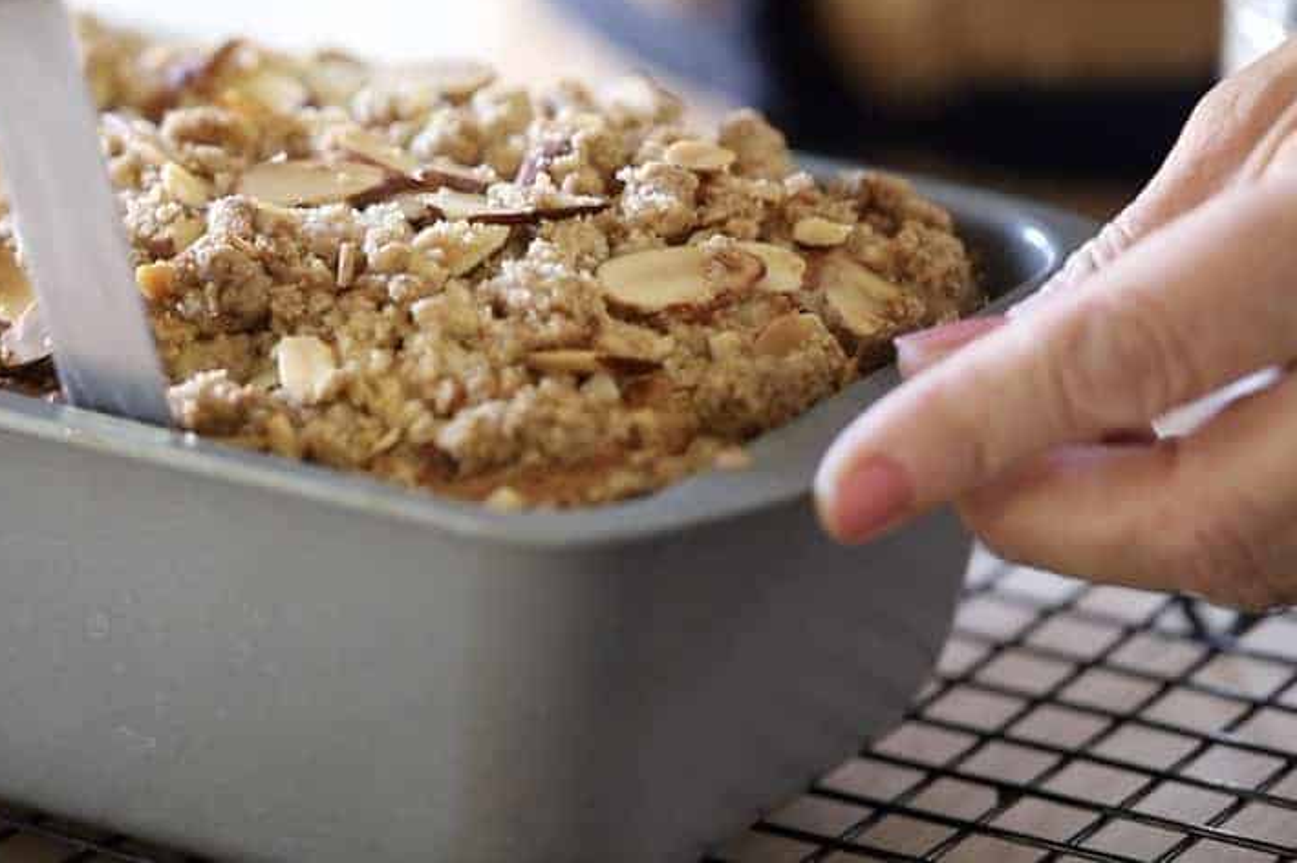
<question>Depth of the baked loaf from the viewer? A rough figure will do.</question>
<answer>49 centimeters</answer>
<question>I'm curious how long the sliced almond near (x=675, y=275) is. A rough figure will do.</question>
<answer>2 centimeters</answer>
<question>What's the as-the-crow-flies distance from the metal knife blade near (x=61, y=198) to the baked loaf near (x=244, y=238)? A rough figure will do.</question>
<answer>3 centimeters</answer>
